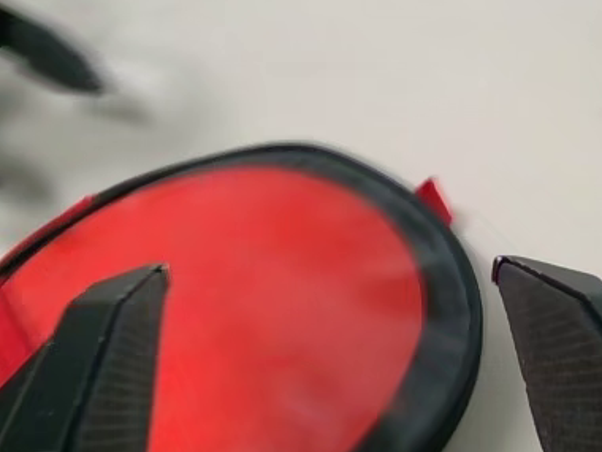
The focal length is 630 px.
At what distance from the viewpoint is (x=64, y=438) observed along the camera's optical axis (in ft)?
0.196

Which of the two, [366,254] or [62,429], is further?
[366,254]

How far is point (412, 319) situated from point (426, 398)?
1.23 inches

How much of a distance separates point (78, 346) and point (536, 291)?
0.064m

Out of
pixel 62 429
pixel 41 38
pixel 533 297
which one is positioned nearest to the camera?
pixel 62 429

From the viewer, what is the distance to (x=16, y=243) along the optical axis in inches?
10.88

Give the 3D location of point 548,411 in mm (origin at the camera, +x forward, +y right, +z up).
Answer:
(88, 34, -26)

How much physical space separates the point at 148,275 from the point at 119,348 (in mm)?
18

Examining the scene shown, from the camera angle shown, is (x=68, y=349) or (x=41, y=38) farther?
(x=41, y=38)

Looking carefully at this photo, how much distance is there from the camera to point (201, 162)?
0.287 metres

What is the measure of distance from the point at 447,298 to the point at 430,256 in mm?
21

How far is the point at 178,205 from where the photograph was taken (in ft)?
0.878

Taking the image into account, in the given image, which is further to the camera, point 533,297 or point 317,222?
point 317,222

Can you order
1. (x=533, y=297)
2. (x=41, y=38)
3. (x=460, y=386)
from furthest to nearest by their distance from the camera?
(x=41, y=38) > (x=460, y=386) > (x=533, y=297)

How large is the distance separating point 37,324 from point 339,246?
0.383 ft

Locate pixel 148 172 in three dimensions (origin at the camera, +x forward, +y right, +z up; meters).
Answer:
(0.306, -0.076, 0.027)

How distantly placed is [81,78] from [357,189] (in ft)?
0.443

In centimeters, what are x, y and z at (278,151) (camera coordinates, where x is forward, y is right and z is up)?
(28.9, -1.1, 3.4)

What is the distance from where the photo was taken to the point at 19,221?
285 millimetres

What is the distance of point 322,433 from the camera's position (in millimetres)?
188

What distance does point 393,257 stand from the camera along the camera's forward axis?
0.236m

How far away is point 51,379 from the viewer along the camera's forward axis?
66 mm

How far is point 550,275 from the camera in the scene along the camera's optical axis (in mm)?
90
